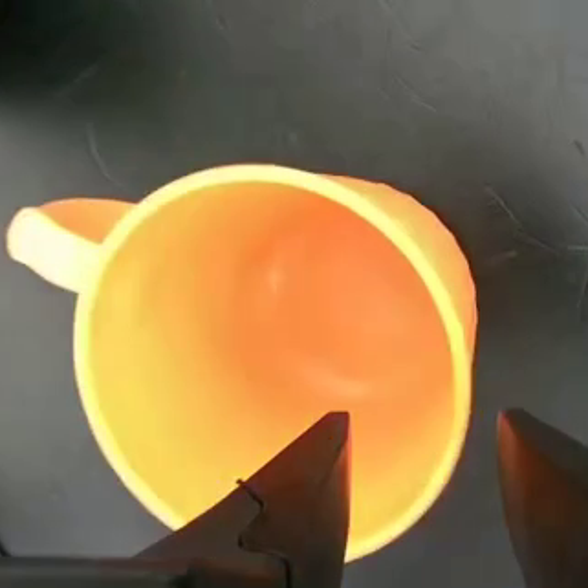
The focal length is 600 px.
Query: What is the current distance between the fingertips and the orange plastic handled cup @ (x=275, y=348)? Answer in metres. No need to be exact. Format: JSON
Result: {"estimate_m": 0.09}
